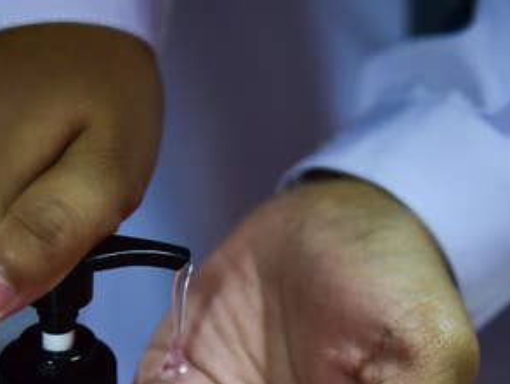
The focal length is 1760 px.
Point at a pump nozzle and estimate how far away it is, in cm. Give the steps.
Pixel: (101, 261)
Edges: (39, 313), (184, 247)
Size in pixels = sqrt((184 - 39)^2 + (313 - 247)^2) = 159 px
Physical size: about 3.9 cm
Distance = focal length * physical size / size in pixels = 1760 * 3.9 / 159 = 43.2 cm
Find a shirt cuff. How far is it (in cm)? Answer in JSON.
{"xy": [455, 192], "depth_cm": 53.6}
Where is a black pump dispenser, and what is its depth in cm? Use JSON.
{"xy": [68, 360], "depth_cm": 43.8}
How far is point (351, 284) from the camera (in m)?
0.490
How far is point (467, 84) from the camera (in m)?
0.580
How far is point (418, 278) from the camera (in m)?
0.493
